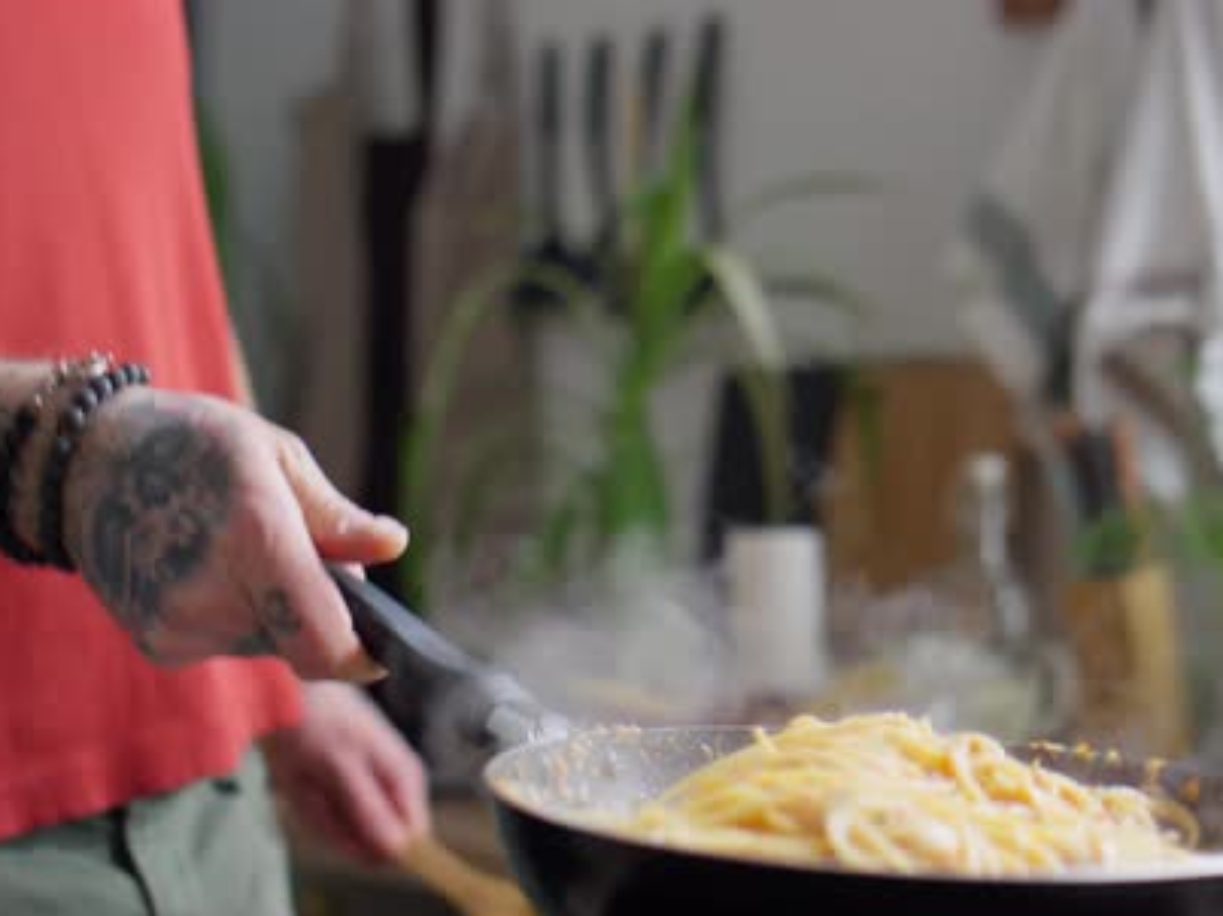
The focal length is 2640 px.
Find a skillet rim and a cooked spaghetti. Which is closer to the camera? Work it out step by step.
Skillet rim: pixel (939, 878), depth ~ 77.9 cm
Cooked spaghetti: pixel (911, 805), depth ~ 86.5 cm
Comparison: 77.9 < 86.5
Answer: skillet rim
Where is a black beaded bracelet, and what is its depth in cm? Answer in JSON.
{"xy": [68, 450], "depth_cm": 92.6}
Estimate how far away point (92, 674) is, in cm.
118.3
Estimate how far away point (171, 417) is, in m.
0.913
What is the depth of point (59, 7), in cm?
116.4
